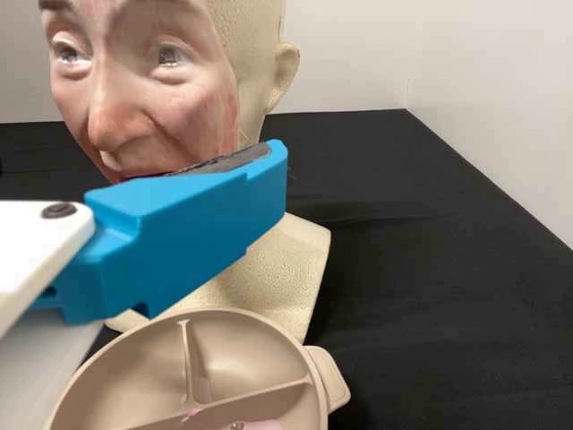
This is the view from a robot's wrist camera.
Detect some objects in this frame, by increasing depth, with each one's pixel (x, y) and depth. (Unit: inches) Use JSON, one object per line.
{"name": "mannequin head", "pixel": [143, 87], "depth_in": 8.0}
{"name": "beige divided plate", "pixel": [201, 369], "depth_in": 12.0}

